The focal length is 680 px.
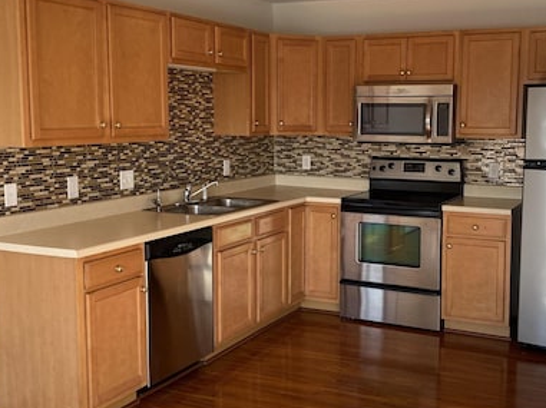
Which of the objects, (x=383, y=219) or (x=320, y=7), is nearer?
(x=383, y=219)

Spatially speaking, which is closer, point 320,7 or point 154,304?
point 154,304

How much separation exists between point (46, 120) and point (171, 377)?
1.56 metres

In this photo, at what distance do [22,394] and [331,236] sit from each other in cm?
245

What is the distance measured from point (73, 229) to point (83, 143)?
0.47 m

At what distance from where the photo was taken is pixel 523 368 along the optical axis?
160 inches

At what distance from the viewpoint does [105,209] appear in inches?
163

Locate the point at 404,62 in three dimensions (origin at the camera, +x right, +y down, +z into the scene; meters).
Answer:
(0.99, -1.06, 5.04)

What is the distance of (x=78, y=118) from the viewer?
3517 millimetres

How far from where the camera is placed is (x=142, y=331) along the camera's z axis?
362 centimetres

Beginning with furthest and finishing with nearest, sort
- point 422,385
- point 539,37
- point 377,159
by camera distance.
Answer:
1. point 377,159
2. point 539,37
3. point 422,385

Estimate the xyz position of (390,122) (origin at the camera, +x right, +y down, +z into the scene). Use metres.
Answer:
(0.88, -0.61, 5.04)

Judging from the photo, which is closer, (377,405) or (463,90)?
(377,405)

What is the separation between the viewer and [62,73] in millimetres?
3426

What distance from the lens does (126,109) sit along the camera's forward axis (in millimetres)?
3830

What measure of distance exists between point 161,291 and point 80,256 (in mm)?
640

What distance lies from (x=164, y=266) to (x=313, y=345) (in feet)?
4.29

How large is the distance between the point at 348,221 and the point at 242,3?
196cm

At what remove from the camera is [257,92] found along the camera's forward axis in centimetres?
516

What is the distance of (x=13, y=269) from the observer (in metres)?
3.39

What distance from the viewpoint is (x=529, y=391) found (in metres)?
3.70

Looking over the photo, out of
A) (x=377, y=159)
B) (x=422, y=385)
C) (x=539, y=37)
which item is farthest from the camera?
(x=377, y=159)

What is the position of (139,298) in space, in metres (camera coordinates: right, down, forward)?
(-0.68, 0.48, 3.58)
